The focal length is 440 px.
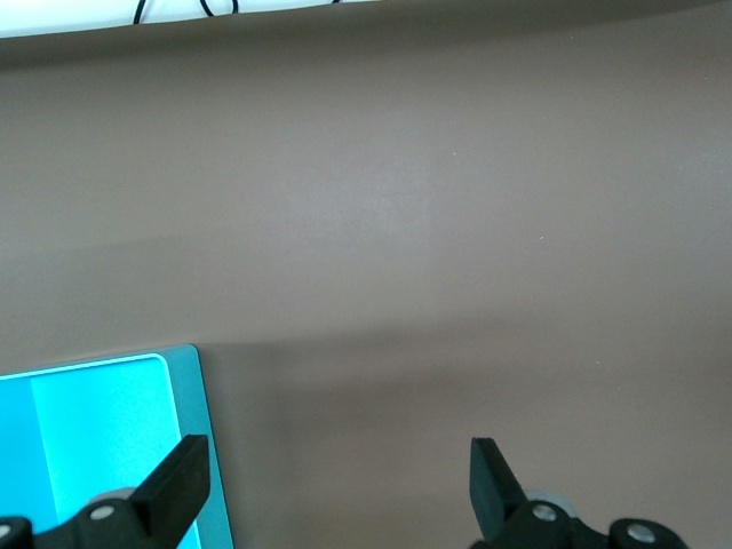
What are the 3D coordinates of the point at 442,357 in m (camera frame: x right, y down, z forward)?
(0.092, 0.099, 0.562)

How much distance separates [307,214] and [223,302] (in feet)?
0.504

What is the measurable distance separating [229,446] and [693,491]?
603 millimetres

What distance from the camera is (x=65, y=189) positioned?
21.78 inches

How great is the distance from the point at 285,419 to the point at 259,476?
8.4 cm

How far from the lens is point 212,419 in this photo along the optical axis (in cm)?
56.8

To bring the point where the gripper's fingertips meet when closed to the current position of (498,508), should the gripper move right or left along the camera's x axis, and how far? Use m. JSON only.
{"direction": "right", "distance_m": 0.044}

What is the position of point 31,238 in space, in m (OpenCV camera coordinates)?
(-0.429, -0.052, 0.557)

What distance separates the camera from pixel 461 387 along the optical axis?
56.4cm

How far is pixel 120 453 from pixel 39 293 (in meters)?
0.230

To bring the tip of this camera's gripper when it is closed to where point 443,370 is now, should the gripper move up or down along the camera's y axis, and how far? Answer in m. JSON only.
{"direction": "down", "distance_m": 0.053}

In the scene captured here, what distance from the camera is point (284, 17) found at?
1.765 feet

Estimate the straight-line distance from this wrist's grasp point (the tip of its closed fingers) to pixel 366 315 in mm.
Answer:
396

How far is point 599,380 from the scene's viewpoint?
1.842 feet

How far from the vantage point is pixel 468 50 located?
0.539m

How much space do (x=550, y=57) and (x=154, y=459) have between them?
0.708 metres

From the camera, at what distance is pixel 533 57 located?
539 mm

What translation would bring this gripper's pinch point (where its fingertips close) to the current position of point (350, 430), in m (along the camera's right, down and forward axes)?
(-0.014, 0.132, 0.404)

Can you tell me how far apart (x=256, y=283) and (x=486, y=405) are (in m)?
0.331

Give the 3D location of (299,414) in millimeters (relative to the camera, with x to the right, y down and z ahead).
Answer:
(-90, 173, 567)

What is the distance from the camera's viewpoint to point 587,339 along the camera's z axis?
55.9cm

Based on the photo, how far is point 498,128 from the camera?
0.544m
